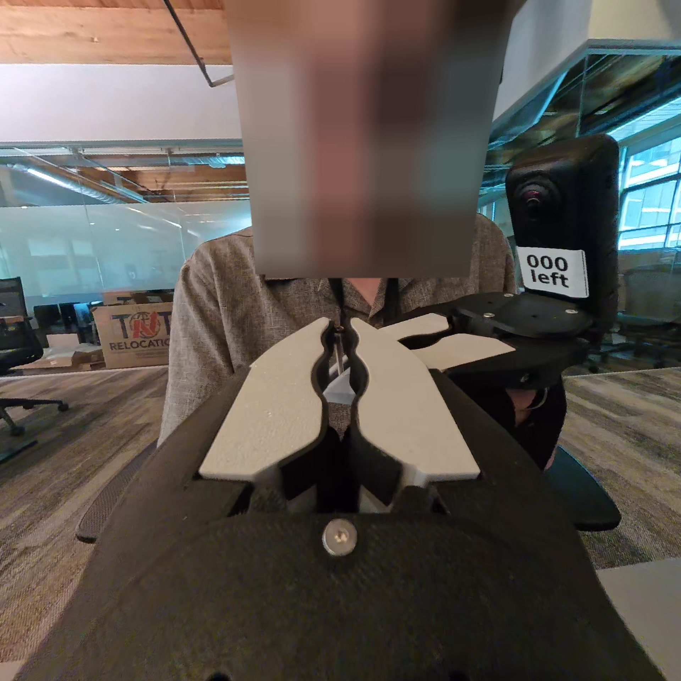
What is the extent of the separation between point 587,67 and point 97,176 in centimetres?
542.2

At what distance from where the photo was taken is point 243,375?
3.61 inches

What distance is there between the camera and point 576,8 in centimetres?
194.0

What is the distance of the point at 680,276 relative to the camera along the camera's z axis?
124.87 inches

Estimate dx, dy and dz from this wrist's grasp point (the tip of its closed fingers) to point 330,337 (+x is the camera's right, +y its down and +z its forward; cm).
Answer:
(-0.4, 0.7, -2.4)

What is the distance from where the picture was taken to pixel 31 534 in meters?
1.188

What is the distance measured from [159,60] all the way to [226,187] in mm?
1339

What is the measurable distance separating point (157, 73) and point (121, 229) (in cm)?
173.0

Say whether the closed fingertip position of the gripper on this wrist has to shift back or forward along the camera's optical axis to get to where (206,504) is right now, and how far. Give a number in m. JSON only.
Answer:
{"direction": "back", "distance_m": 0.087}

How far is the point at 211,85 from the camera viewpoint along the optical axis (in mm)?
2699

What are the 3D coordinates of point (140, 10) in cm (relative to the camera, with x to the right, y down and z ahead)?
(-179.3, -296.1, 256.4)

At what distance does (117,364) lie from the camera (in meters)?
3.415

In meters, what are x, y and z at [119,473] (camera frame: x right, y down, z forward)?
(-0.313, 0.189, 0.405)

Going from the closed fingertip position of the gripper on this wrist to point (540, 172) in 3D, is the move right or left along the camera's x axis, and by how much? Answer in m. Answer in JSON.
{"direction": "right", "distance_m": 0.098}

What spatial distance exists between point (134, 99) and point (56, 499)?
345.9 centimetres

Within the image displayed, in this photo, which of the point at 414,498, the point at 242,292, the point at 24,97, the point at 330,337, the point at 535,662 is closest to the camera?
the point at 535,662

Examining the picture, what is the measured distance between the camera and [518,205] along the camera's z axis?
0.158 metres

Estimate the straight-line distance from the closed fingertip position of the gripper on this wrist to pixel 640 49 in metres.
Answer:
3.450

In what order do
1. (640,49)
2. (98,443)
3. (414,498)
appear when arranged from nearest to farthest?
(414,498) → (98,443) → (640,49)

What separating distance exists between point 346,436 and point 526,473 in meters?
0.241

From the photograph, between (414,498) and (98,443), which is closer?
(414,498)

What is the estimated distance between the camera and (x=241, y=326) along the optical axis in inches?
12.41

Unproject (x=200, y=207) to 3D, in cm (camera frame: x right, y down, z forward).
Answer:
(-185.9, -176.9, 380.6)

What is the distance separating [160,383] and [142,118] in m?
2.606

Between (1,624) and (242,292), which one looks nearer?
(242,292)

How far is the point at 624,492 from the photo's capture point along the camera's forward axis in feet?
4.091

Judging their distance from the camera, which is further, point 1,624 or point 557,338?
point 1,624
